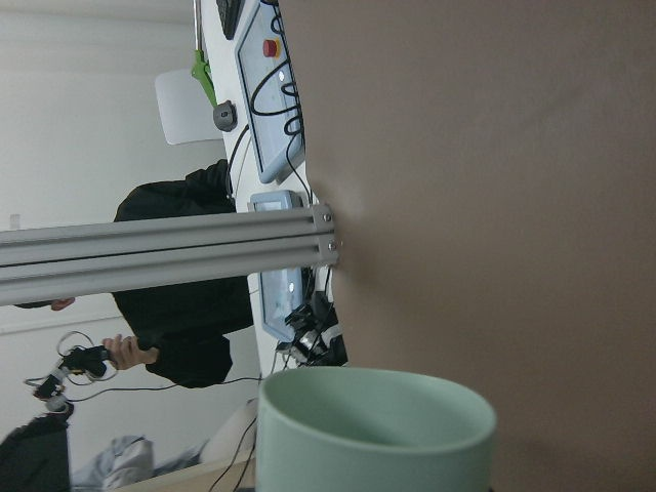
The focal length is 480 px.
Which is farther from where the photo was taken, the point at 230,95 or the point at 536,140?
the point at 230,95

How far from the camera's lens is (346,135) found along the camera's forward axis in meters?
0.500

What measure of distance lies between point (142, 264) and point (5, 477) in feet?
2.385

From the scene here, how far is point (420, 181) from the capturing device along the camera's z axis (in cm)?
39.9

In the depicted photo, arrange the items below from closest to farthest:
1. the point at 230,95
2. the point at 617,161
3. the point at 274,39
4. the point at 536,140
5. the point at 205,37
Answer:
the point at 617,161 → the point at 536,140 → the point at 274,39 → the point at 230,95 → the point at 205,37

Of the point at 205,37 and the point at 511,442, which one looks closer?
the point at 511,442

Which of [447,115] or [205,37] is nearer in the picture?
[447,115]

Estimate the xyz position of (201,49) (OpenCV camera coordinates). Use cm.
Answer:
(-36.4, -57.1, 136.6)

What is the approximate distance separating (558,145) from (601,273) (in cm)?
7.8

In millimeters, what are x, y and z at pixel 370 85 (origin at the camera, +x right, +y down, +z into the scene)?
(40, -154, 451)

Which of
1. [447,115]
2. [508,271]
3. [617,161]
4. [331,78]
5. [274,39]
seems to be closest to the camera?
[617,161]

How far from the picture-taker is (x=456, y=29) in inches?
13.49

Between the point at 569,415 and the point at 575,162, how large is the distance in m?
0.156

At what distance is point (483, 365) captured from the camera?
35.9cm

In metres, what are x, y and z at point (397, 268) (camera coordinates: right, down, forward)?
(0.064, 0.018, 0.445)

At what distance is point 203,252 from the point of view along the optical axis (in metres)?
0.476

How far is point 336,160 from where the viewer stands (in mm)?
526

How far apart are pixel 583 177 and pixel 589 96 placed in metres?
0.044

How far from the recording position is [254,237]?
1.654 ft

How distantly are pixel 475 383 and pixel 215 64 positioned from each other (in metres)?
1.138

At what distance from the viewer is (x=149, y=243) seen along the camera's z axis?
458mm

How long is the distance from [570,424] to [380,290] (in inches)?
8.45

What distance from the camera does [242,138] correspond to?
44.85 inches
